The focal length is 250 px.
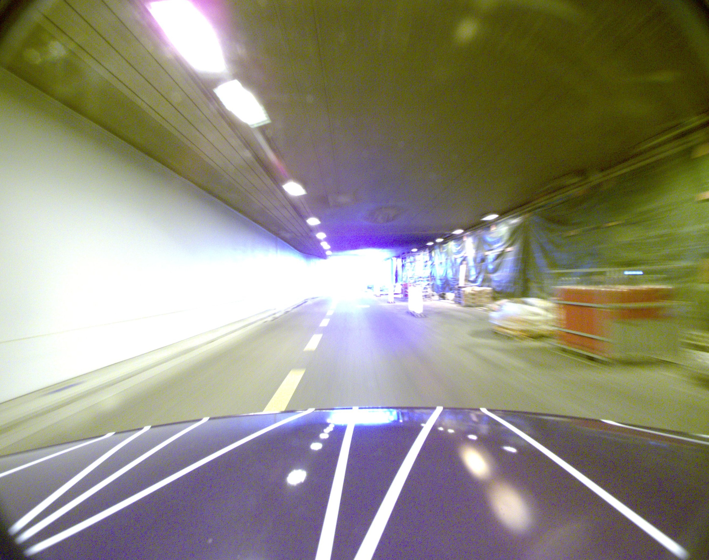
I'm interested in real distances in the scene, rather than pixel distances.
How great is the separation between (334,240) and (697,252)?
48.9 feet

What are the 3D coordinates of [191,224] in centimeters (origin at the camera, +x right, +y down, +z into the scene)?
(-461, -162, 697)

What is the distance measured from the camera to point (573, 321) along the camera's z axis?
448cm

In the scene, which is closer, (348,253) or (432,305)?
(432,305)

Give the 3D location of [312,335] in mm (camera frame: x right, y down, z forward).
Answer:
(-1365, 1643, 7769)

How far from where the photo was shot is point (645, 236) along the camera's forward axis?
20.1 feet

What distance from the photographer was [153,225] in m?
5.64

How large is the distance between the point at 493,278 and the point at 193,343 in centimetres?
1297

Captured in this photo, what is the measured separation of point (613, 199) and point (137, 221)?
11.8 metres

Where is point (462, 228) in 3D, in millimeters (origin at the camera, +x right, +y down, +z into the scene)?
(6219, -3172, 14553)

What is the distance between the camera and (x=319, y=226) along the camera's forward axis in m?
12.2

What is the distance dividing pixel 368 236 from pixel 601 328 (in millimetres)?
13088

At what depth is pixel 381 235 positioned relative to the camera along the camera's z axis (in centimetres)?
1570

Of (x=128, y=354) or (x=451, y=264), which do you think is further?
(x=451, y=264)

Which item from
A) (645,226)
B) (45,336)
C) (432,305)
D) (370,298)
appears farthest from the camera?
(370,298)

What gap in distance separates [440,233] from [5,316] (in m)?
16.6

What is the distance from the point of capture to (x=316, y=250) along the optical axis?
22.0 metres

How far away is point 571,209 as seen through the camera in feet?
26.8

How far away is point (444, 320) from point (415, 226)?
5.94 meters

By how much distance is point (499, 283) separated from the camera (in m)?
12.0

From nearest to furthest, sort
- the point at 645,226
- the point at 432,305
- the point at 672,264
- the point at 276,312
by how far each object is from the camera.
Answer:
the point at 672,264 → the point at 645,226 → the point at 276,312 → the point at 432,305

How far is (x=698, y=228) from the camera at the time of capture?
204 inches

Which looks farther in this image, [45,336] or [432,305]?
[432,305]
